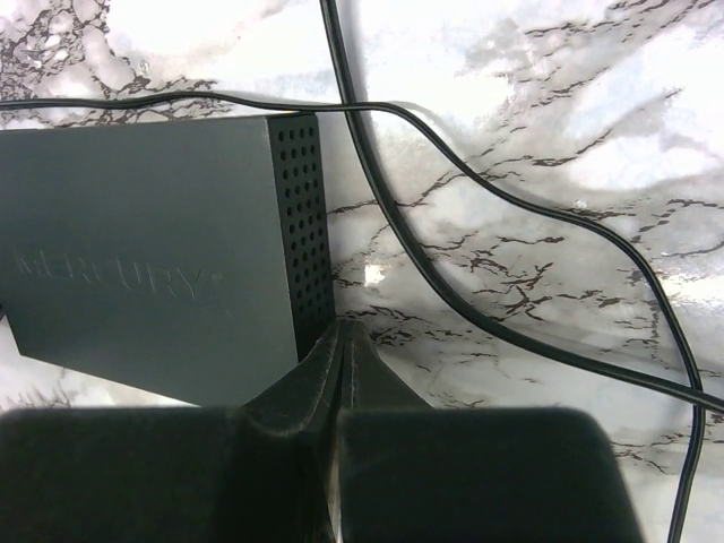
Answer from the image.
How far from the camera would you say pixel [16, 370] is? Pixel [16, 370] sits about 0.273 meters away.
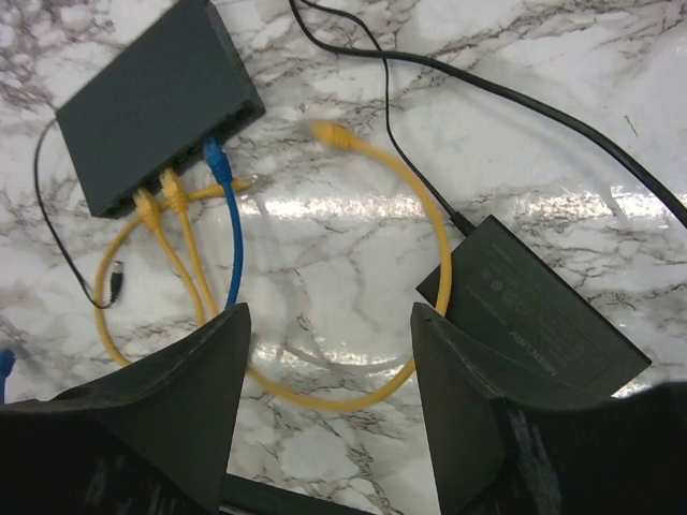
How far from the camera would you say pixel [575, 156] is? Pixel [575, 156] sits about 0.239 meters away.
